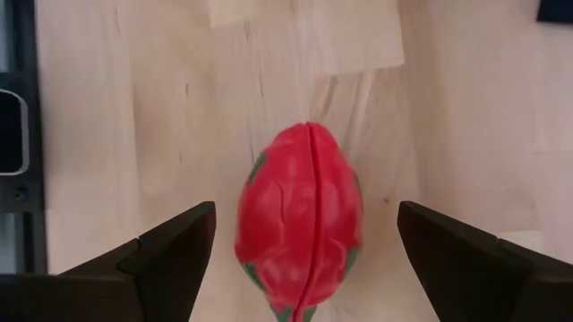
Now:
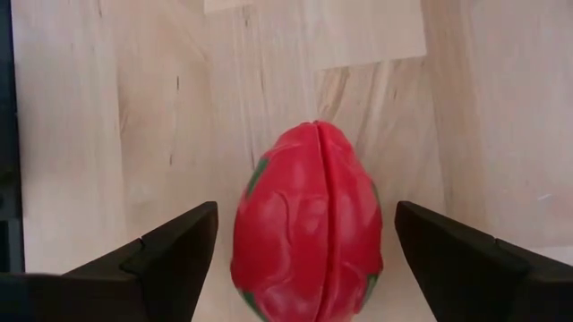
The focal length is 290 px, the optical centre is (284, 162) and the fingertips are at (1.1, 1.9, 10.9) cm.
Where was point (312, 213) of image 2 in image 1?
[303, 198]
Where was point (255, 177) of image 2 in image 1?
[255, 169]
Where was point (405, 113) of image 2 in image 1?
[385, 115]
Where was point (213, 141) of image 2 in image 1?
[218, 139]
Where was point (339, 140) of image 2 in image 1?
[326, 138]
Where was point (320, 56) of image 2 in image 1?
[312, 66]
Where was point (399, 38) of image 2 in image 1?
[381, 50]
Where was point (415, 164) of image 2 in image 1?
[395, 159]
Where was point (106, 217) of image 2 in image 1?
[121, 209]
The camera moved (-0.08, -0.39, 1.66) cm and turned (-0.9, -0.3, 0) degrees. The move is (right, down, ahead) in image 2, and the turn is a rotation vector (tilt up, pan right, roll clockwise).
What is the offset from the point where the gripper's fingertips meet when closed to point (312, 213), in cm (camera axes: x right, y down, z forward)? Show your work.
In image 1: (303, 198)
Lens distortion: small
Corrected for the turn = (303, 198) rotated by (0.9, 0.3, 0) degrees = (304, 193)
Parallax in y = 193 - 213 = -20 px
Pixels from centre = 193 - 162 = 31 px
Depth = (focal length × move down - pixels from centre × move ahead) / parallax = (290 × (-0.39) - 31 × 1.66) / (-20) = (-113.1 - 51.46) / (-20) = -164.56 / (-20) = 8.2 cm
Right of the camera = (x - centre x) × depth / focal length = (312 - 284) × 8.2 / 290 = 0.8 cm
Down from the camera = (y - centre y) × depth / focal length = (213 - 162) × 8.2 / 290 = 1.4 cm
From the fingertips = (right, down, depth) - fingertips = (0.8, 1.4, 8.2) - (1.1, 1.9, 10.9) = (-0.3, -0.5, -2.7) cm
Would the fingertips close on that exact spot? maybe
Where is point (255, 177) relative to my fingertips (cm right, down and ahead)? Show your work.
In image 1: (255, 169)
Lens distortion: small, but the parallax is too slight for a reliable depth
Depth ≈ 9.0 cm
Right of the camera = (x - centre x) × depth / focal length = (255 - 284) × 9.0 / 290 = -0.9 cm
Down from the camera = (y - centre y) × depth / focal length = (177 - 162) × 9.0 / 290 = 0.5 cm
From the fingertips = (right, down, depth) - fingertips = (-0.9, 0.5, 9.0) - (1.1, 1.9, 10.9) = (-2.0, -1.4, -1.9) cm
Would the fingertips close on that exact spot? no
